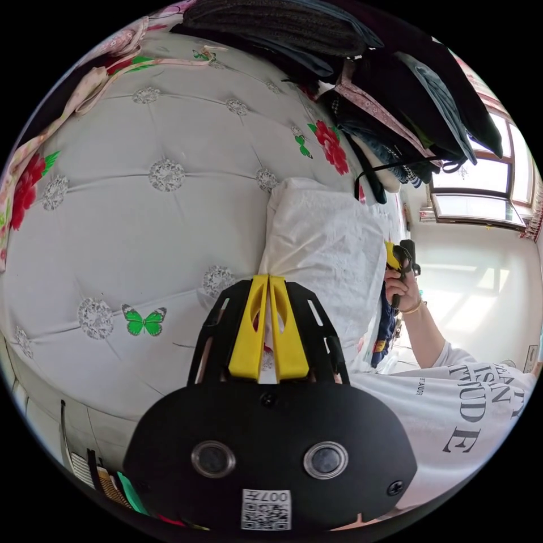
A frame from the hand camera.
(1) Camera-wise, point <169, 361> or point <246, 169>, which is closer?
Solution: point <169, 361>
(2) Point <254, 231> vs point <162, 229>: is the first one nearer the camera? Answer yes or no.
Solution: no
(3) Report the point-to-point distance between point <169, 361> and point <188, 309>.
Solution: 2.9 inches
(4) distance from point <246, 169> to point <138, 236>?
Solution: 7.3 inches
